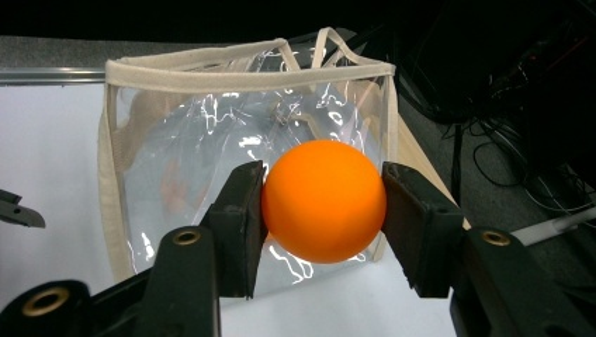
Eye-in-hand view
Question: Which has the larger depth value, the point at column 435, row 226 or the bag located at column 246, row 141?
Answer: The bag located at column 246, row 141

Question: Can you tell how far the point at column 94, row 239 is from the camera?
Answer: 27.5 centimetres

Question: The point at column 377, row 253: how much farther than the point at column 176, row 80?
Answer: 17.9 centimetres

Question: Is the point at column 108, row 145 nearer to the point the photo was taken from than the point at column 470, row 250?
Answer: No

